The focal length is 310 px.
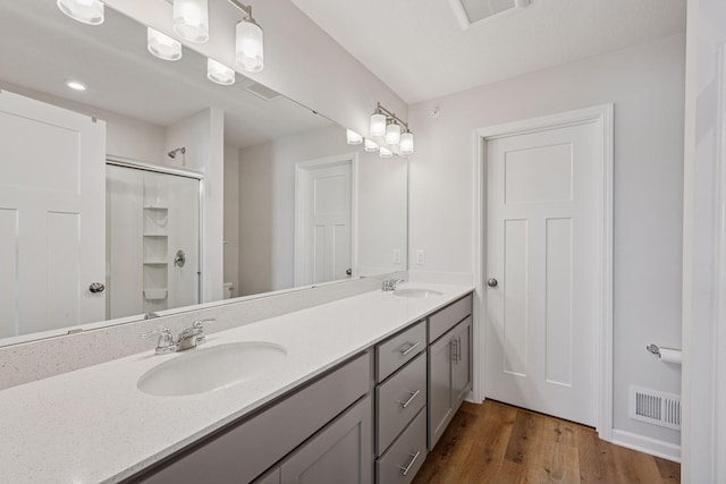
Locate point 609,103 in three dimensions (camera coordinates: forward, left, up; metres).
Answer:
(1.87, -1.49, 0.83)

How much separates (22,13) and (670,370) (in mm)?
3035

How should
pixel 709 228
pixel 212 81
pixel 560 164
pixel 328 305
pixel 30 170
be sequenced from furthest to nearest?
pixel 560 164 > pixel 328 305 > pixel 212 81 > pixel 709 228 > pixel 30 170

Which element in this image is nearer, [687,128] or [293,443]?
[293,443]

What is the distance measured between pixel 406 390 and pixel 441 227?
1380 mm

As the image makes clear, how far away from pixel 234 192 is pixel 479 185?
5.55 feet

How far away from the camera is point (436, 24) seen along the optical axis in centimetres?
167

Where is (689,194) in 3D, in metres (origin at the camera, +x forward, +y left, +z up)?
(1.05, -1.11, 0.16)

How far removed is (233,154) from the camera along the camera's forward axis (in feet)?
4.32

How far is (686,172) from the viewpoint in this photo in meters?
1.08

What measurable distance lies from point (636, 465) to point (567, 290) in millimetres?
965

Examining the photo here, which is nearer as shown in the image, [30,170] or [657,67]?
[30,170]

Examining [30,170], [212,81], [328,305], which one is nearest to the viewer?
[30,170]

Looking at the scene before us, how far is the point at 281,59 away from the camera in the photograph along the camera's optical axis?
149 cm

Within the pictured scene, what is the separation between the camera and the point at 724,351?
0.92 meters

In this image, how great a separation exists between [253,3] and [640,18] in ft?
6.35

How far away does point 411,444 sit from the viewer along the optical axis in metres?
1.42

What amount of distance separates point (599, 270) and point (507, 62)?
144 cm

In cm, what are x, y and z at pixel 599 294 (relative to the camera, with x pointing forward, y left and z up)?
(191, -146, -32)

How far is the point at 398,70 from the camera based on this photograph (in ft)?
6.99

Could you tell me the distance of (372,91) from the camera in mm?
2180

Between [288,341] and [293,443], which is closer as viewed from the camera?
[293,443]

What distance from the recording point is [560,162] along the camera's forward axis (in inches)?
81.3
